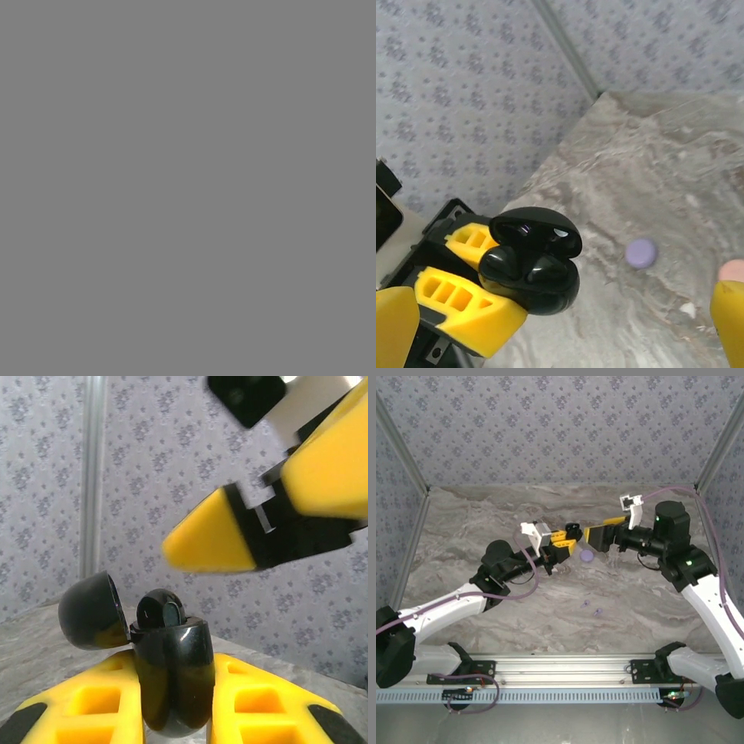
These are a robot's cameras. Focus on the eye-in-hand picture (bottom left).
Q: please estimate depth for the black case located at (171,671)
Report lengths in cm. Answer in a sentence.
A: The scene depth at the black case located at (171,671) is 6.8 cm.
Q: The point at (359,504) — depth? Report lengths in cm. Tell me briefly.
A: The point at (359,504) sits 8.0 cm from the camera.
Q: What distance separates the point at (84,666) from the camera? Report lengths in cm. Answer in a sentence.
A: The z-distance from the camera to the point at (84,666) is 53.6 cm.
